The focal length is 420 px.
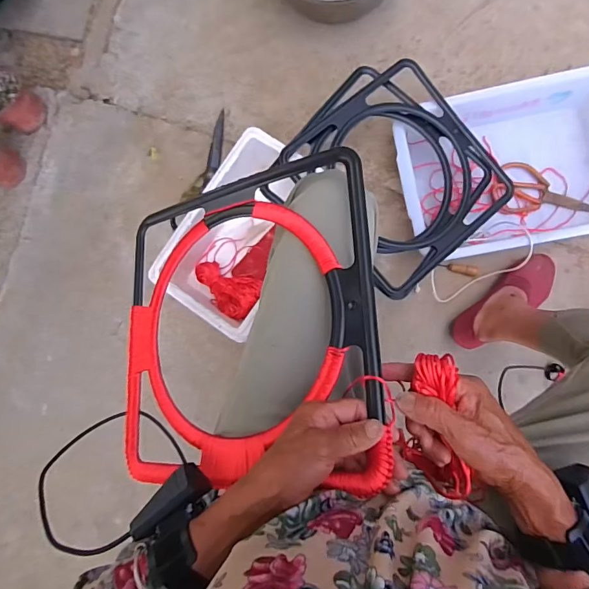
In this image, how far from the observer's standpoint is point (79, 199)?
0.951m

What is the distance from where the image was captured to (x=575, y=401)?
16.49 inches

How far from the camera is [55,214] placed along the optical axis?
94.9cm

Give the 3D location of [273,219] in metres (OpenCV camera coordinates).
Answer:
(-0.021, -0.079, 0.446)

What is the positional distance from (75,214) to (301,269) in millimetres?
734

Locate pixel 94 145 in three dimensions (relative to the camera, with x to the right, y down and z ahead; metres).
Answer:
(-0.448, -0.333, 0.958)

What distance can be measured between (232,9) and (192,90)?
19.7cm

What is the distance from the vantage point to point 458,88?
0.869 m

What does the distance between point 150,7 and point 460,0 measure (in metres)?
0.675

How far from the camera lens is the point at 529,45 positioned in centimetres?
87.1

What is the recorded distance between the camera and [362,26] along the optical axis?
91.7 cm

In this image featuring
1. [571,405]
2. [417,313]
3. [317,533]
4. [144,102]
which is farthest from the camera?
[144,102]

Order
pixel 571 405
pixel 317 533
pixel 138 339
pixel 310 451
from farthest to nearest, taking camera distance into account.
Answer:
pixel 138 339 → pixel 571 405 → pixel 310 451 → pixel 317 533

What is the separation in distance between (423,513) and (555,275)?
65.5 centimetres

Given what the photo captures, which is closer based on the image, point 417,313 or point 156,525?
point 156,525

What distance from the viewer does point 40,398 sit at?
946mm

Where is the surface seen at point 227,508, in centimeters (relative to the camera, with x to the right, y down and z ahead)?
(-5.1, 16.5, 32.2)

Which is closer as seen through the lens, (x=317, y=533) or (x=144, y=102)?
(x=317, y=533)

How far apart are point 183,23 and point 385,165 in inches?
21.66

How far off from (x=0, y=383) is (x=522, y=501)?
3.428 feet

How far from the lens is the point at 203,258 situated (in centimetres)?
87.3

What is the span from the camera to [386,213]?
87.0 centimetres

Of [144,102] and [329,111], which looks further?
[144,102]
